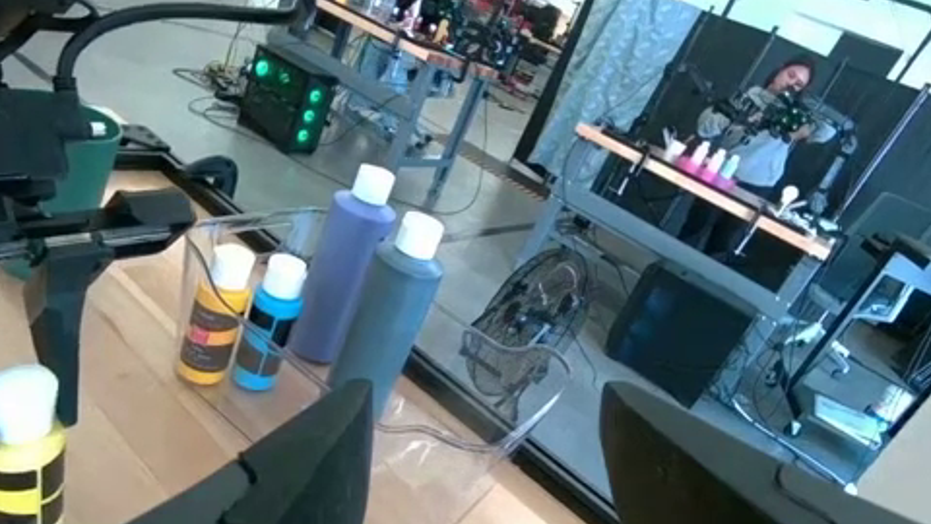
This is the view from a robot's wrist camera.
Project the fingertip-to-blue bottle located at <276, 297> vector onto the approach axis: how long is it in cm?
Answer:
30.4 centimetres
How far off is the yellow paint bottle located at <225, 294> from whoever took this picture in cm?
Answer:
41.7 centimetres
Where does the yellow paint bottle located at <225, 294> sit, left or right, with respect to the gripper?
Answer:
left
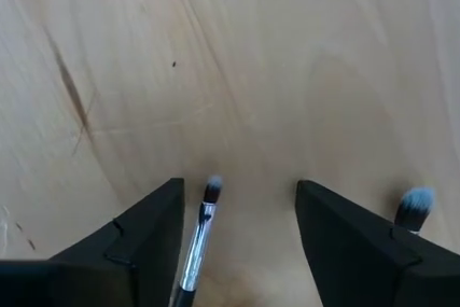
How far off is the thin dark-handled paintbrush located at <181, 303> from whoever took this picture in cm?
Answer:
11.6 centimetres
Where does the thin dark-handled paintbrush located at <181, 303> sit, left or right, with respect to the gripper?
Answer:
left
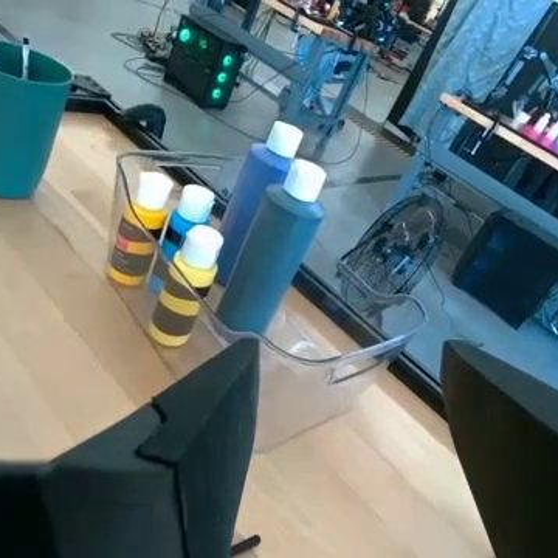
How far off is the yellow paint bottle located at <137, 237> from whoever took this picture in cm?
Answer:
41.2 centimetres
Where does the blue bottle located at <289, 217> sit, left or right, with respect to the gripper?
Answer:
left
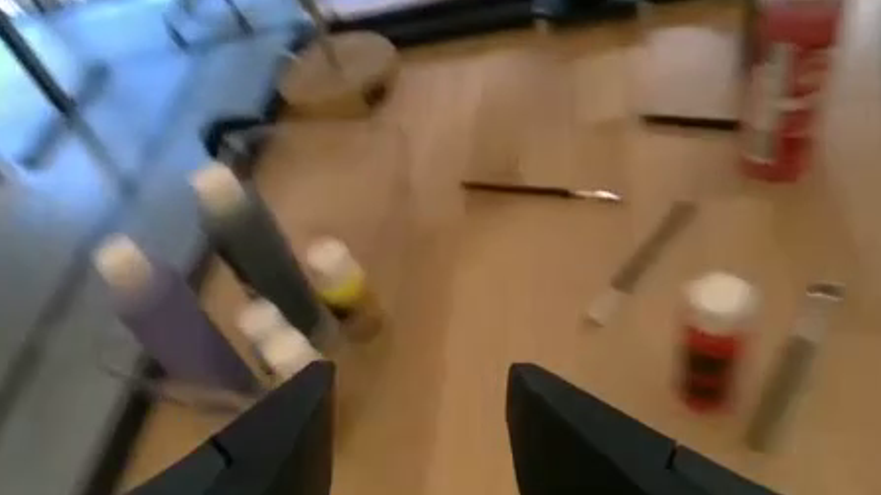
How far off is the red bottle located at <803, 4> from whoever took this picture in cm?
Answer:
39.6 centimetres
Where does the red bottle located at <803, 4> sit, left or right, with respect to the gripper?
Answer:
right
